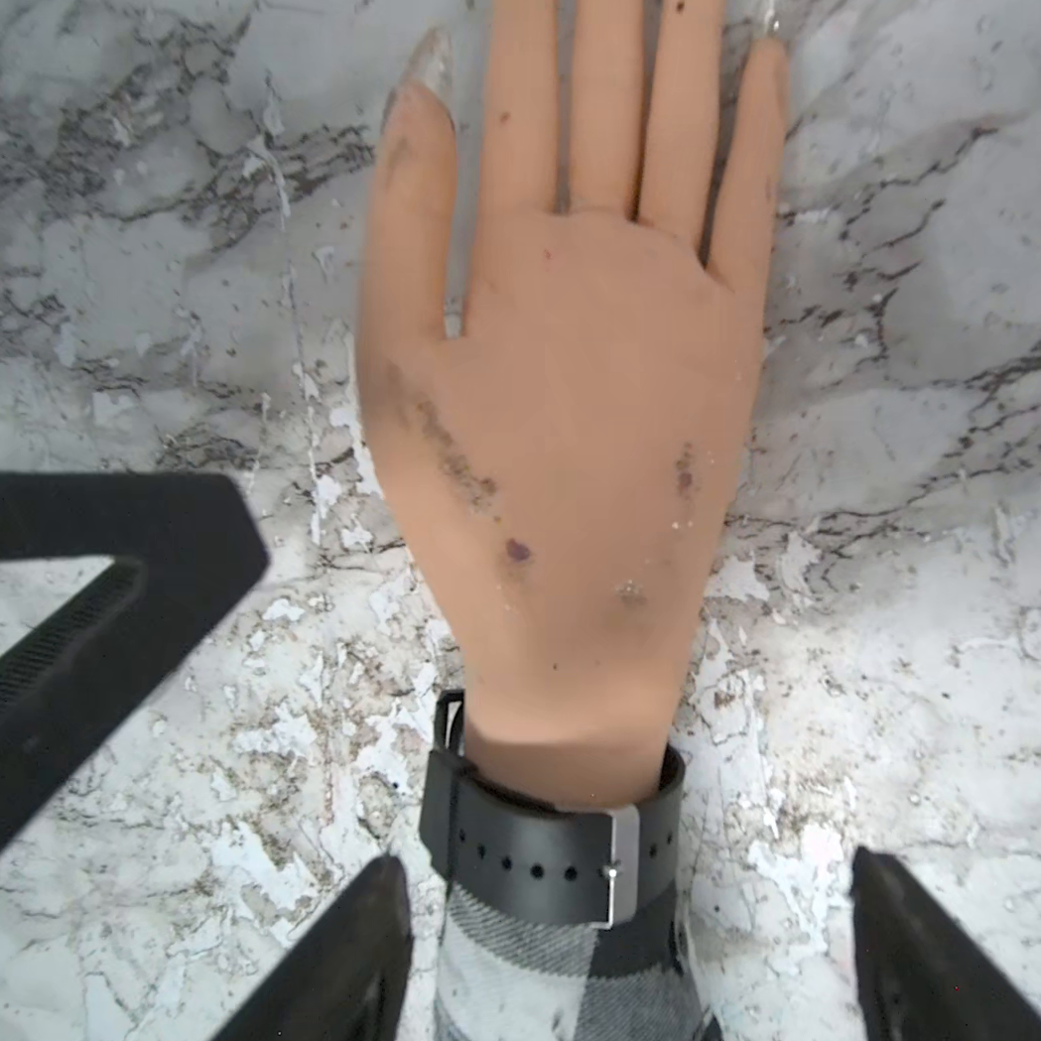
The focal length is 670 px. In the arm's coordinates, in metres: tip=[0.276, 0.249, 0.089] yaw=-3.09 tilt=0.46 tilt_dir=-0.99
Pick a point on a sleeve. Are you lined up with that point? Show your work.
Sleeve: pixel (579, 1030)
Going straight down, the gripper lands at: (693, 705)
Offset right in the image ≈ -0.015 m
Offset up in the image ≈ -0.046 m
Image right, in the arm's axes = (cos(yaw), sin(yaw)) = (cos(-3.09), sin(-3.09)) = (-0.999, -0.052)
Image up, in the arm's axes = (-sin(yaw), cos(yaw)) = (0.052, -0.999)
Move = offset right × image right + offset up × image up = -0.015 × (-0.999, -0.052) + (-0.046) × (0.052, -0.999) = (0.013, 0.047) m
Target = tip + move = (0.276, 0.249) + (0.013, 0.047) = (0.289, 0.296) m
Length of the move = √(0.013² + 0.047²) = 0.049 m
Lined up (within 0.02 m)? 0.049 ≥ 0.02, so no
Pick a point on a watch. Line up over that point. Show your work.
Watch: pixel (552, 864)
Going straight down, the gripper lands at: (693, 705)
Offset right in the image ≈ -0.021 m
Offset up in the image ≈ -0.015 m
Image right, in the arm's axes = (cos(yaw), sin(yaw)) = (cos(-3.09), sin(-3.09)) = (-0.999, -0.052)
Image up, in the arm's axes = (-sin(yaw), cos(yaw)) = (0.052, -0.999)
Move = offset right × image right + offset up × image up = -0.021 × (-0.999, -0.052) + (-0.015) × (0.052, -0.999) = (0.020, 0.016) m
Target = tip + move = (0.276, 0.249) + (0.020, 0.016) = (0.296, 0.265) m
Length of the move = √(0.020² + 0.016²) = 0.026 m
Already lined up (within 0.02 m)? 0.026 ≥ 0.02, so no
